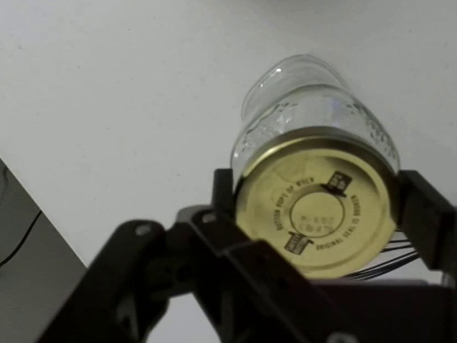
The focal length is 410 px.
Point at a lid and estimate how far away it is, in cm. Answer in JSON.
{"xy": [316, 192], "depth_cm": 15.7}
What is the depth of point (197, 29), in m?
0.322
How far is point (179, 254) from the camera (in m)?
0.114
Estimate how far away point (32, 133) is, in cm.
36.5
